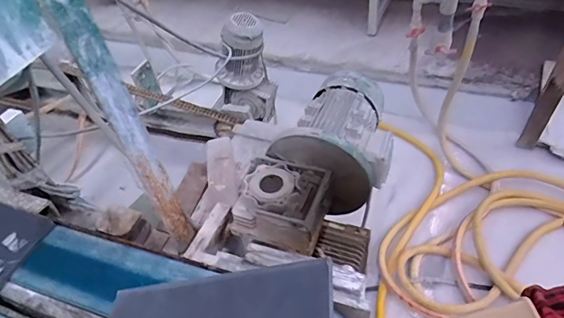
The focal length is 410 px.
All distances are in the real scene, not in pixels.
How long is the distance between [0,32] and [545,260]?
166.6 cm

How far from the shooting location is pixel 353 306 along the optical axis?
0.631m

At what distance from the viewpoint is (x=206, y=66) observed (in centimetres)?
231.3

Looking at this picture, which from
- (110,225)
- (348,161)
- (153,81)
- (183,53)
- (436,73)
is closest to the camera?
(348,161)

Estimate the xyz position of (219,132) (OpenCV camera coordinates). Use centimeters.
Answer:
(-24.3, -10.4, 158.4)

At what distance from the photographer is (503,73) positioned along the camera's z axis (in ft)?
8.171

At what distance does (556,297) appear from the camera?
348mm

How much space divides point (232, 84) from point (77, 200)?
79.0 centimetres

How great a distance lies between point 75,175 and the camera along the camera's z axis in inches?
62.95

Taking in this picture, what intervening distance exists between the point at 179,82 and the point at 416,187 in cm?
146.9

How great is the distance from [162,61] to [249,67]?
99.3 cm

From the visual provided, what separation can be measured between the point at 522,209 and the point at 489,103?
1.084 m

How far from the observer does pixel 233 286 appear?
48.0cm

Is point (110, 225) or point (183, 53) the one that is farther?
point (183, 53)

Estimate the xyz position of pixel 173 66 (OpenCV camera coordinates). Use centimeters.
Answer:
(-62.8, -53.6, 236.4)

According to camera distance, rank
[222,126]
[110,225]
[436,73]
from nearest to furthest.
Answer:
[110,225]
[222,126]
[436,73]

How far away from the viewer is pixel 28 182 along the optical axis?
0.864 m

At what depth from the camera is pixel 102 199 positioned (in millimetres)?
1611

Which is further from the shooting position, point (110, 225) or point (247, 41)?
point (247, 41)

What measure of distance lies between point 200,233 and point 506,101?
2327 millimetres

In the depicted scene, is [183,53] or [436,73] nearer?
[183,53]

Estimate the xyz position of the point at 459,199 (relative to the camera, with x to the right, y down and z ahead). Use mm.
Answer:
(754, 173, 1728)

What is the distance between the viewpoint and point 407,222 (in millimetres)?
1594
